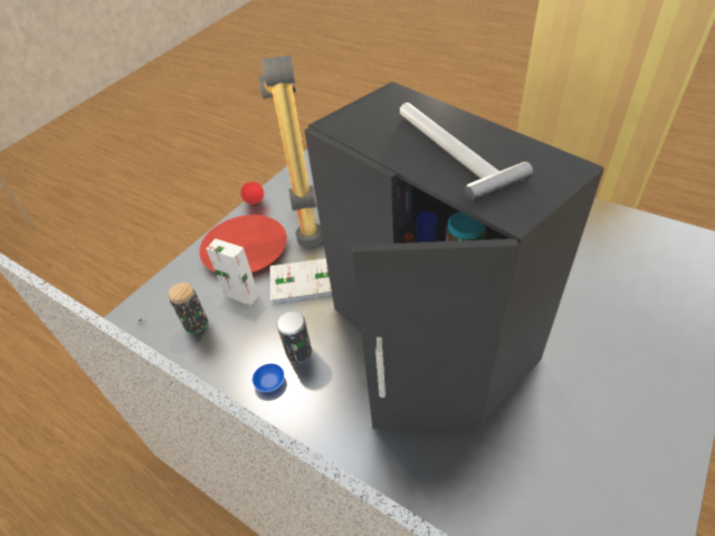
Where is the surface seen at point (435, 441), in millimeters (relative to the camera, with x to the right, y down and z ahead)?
(163, 365, 1060)

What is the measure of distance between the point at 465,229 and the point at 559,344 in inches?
18.67

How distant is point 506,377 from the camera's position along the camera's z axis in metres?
1.04

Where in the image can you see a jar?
(188,307)

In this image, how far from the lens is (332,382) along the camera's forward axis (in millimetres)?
1178

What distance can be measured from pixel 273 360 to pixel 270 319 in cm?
12.8

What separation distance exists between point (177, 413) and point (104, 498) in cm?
94.6

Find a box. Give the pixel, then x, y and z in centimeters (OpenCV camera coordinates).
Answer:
[232,271], at (-31.6, 1.0, 128.1)

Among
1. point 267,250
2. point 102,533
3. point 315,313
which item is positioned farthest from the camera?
point 102,533

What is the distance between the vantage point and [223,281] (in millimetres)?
1339

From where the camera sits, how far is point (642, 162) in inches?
75.74

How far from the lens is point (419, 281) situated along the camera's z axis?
74.9 cm

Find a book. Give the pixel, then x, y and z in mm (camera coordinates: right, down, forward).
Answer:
(299, 281), at (-158, 38, 1385)

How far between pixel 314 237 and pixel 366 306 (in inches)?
28.39

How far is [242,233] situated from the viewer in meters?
1.57

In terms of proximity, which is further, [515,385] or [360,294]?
[515,385]

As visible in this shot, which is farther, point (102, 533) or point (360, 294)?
point (102, 533)

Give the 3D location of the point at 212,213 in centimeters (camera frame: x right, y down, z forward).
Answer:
(-77.7, -29.1, 271.0)

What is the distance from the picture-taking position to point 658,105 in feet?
5.80

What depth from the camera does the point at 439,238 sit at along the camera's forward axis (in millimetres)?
1096

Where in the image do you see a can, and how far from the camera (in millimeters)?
(294, 336), 1145 millimeters
